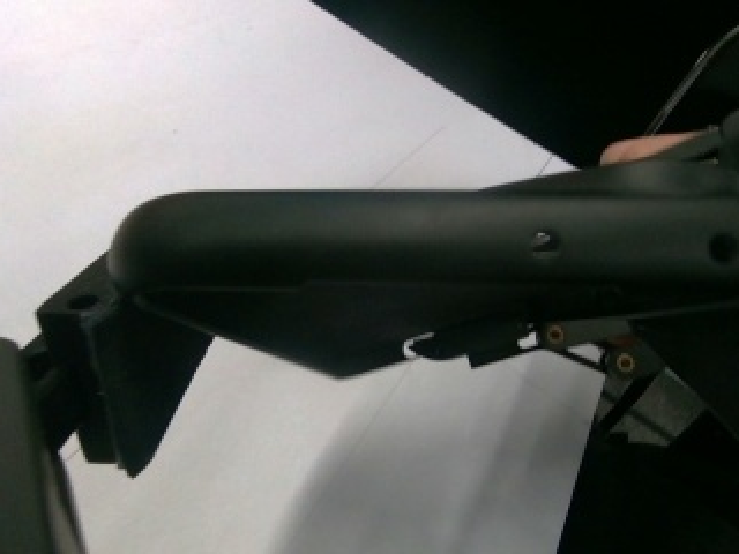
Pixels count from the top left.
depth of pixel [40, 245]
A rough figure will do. 26 cm
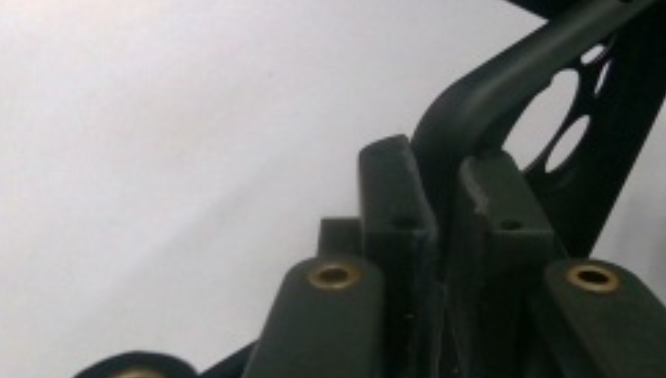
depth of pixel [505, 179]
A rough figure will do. 10 cm
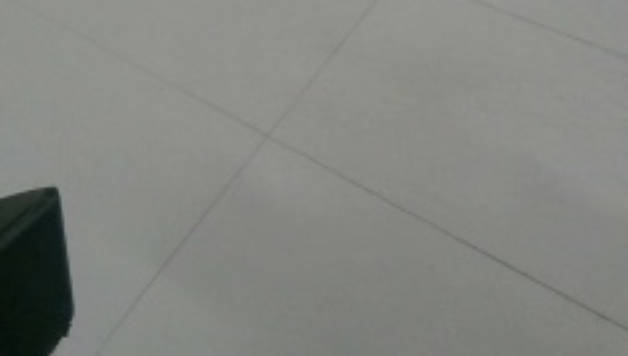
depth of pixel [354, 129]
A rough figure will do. 21 cm
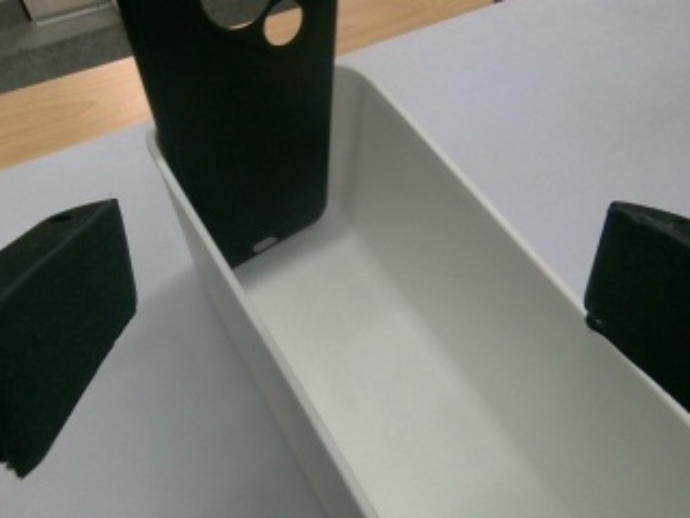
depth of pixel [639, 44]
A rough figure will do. 41 cm
